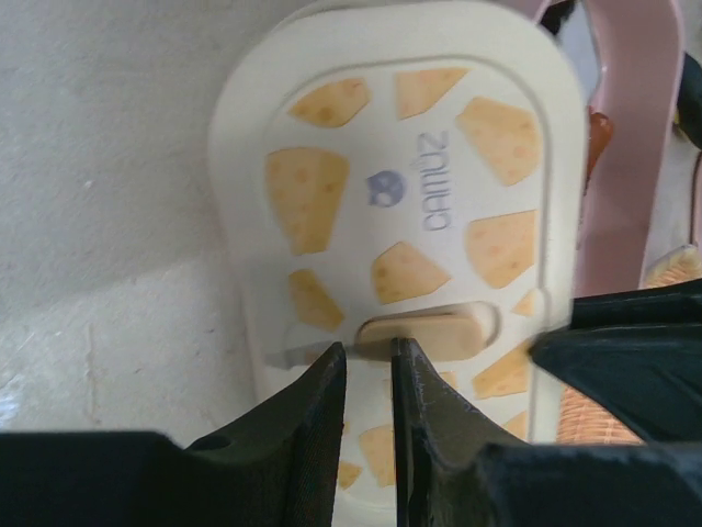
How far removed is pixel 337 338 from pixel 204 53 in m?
0.10

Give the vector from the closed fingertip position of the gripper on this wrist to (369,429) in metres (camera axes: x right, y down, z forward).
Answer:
(-0.002, 0.032, 0.013)

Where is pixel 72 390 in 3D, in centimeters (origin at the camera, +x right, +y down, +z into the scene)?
(-10.0, 4.6, 18.0)

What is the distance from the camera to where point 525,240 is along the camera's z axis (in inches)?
5.39

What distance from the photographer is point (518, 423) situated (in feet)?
0.53

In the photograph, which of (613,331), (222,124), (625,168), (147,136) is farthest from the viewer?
(625,168)

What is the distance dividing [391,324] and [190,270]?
85 mm

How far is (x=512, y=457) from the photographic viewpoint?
3.4 centimetres

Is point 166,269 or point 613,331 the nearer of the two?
point 613,331

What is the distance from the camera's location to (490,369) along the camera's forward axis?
0.15 m

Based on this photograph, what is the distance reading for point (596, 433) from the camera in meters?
0.34

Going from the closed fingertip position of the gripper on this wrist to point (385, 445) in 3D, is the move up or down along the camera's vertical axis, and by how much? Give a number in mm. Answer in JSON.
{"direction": "down", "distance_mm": 39}

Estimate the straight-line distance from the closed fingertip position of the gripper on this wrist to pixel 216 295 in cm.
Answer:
7.5

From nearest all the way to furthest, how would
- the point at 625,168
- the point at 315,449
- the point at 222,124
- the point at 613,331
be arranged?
the point at 315,449, the point at 222,124, the point at 613,331, the point at 625,168

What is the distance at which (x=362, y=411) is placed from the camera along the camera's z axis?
157 millimetres

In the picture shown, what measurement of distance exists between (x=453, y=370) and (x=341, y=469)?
0.06 m

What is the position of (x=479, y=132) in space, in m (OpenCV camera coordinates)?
(0.033, -0.034, 0.119)

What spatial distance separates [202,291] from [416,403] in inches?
4.74

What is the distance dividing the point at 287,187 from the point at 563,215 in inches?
3.18

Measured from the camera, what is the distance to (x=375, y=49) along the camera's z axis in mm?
108

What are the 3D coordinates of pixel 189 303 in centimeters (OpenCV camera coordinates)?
(-6.1, 1.5, 18.8)

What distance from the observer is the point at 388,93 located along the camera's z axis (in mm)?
112

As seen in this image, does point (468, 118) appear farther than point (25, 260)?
No

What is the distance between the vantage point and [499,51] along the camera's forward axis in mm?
111

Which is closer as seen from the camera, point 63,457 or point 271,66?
point 63,457

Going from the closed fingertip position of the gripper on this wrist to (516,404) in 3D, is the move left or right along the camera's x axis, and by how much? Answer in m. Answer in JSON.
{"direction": "right", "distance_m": 0.050}

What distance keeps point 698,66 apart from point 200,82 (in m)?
0.26
